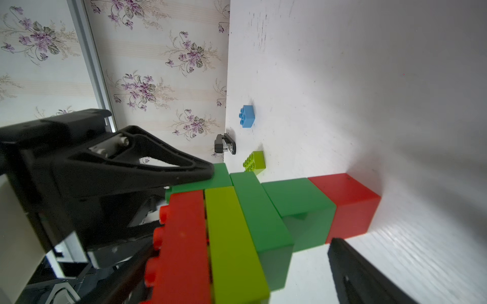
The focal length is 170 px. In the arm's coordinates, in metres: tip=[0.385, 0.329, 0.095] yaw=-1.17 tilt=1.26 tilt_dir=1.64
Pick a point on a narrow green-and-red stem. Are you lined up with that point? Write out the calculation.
Narrow green-and-red stem: at (342, 205)
Going straight down, the gripper lands at: (309, 233)
Offset right in the picture ~ 0.006 m
Offset up in the picture ~ 0.018 m
Picture right, in the arm's axes = (cos(yaw), sin(yaw)) = (cos(-1.17), sin(-1.17)) = (0.390, -0.921)
Picture up, in the arm's axes = (-sin(yaw), cos(yaw)) = (0.921, 0.390)
Move = offset right * picture right + offset up * picture up = 0.006 * (0.390, -0.921) + 0.018 * (0.921, 0.390) = (0.019, 0.001) m
Target = tip + move = (0.385, 0.329) + (0.019, 0.001) = (0.404, 0.330) m
Length of the move = sqrt(0.019**2 + 0.001**2) = 0.019 m
Lined up (within 0.02 m)? 0.019 < 0.02, so yes
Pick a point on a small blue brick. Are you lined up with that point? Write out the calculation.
Small blue brick: at (247, 116)
Going straight down, the gripper lands at: (309, 233)
Offset right in the picture ~ -0.235 m
Offset up in the picture ~ 0.078 m
Picture right, in the arm's axes = (cos(yaw), sin(yaw)) = (cos(-1.17), sin(-1.17)) = (0.390, -0.921)
Picture up, in the arm's axes = (-sin(yaw), cos(yaw)) = (0.921, 0.390)
Move = offset right * picture right + offset up * picture up = -0.235 * (0.390, -0.921) + 0.078 * (0.921, 0.390) = (-0.020, 0.247) m
Target = tip + move = (0.385, 0.329) + (-0.020, 0.247) = (0.365, 0.576) m
Length of the move = sqrt((-0.020)**2 + 0.247**2) = 0.248 m
Lined up (within 0.02 m)? 0.248 >= 0.02, so no
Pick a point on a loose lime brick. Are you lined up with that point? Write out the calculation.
Loose lime brick: at (254, 160)
Going straight down, the gripper lands at: (309, 233)
Offset right in the picture ~ -0.193 m
Offset up in the picture ~ 0.004 m
Picture right, in the arm's axes = (cos(yaw), sin(yaw)) = (cos(-1.17), sin(-1.17)) = (0.390, -0.921)
Picture up, in the arm's axes = (-sin(yaw), cos(yaw)) = (0.921, 0.390)
Move = offset right * picture right + offset up * picture up = -0.193 * (0.390, -0.921) + 0.004 * (0.921, 0.390) = (-0.072, 0.179) m
Target = tip + move = (0.385, 0.329) + (-0.072, 0.179) = (0.313, 0.508) m
Length of the move = sqrt((-0.072)**2 + 0.179**2) = 0.193 m
Lined up (within 0.02 m)? 0.193 >= 0.02, so no
